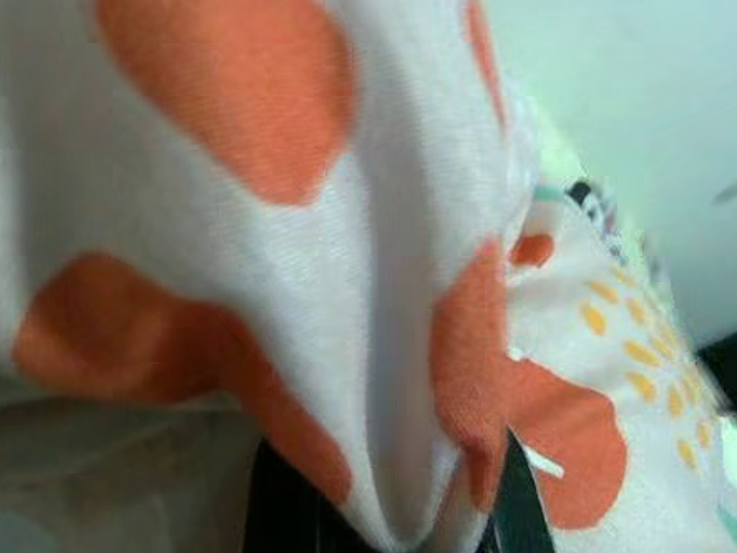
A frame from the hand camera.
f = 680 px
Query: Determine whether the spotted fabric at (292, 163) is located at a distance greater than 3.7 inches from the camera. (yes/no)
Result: no
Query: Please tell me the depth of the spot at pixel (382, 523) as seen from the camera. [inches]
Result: Looks like 3 inches.
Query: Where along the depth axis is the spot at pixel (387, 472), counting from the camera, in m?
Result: 0.07 meters.
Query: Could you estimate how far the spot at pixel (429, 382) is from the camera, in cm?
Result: Looks like 6 centimeters.
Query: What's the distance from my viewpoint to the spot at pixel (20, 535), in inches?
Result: The depth is 4 inches.
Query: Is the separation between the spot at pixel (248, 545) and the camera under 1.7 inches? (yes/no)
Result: no
